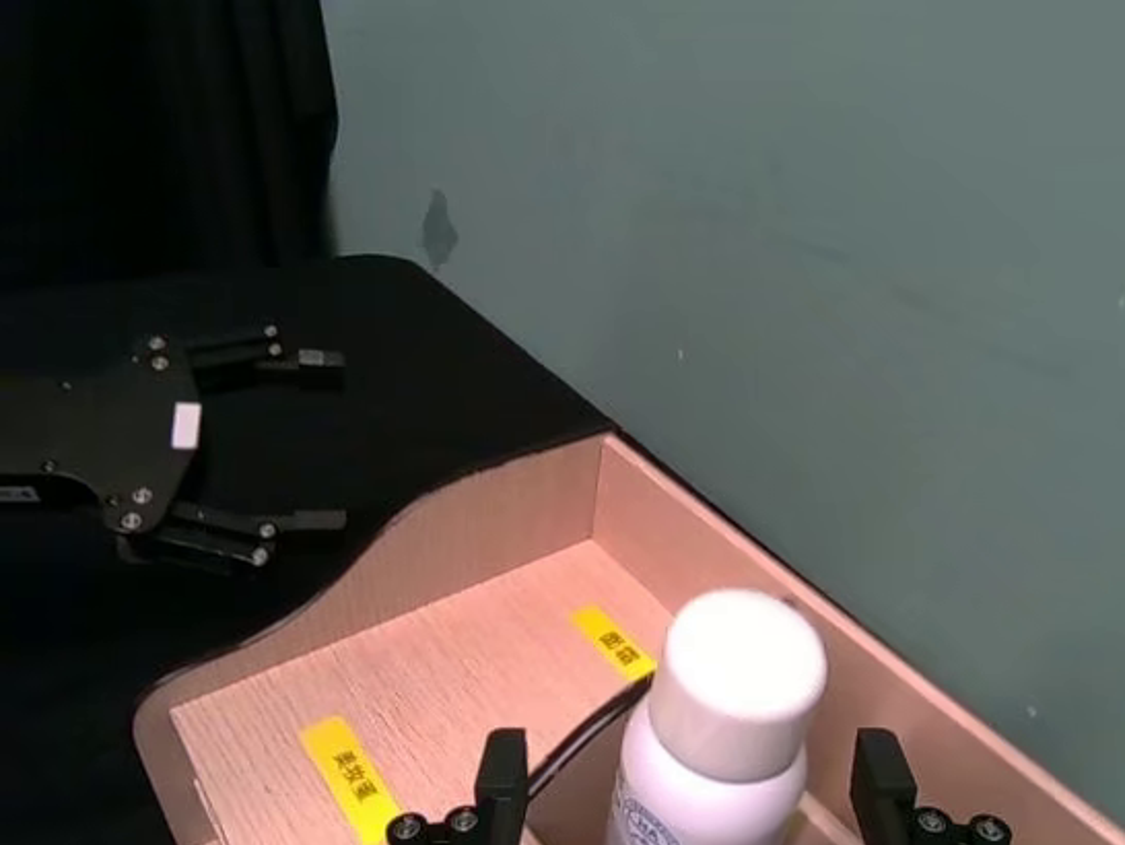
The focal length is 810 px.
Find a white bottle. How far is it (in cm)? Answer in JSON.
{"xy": [711, 771], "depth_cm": 17.0}
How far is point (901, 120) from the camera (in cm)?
36.6
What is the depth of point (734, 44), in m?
0.43
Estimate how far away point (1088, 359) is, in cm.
33.3
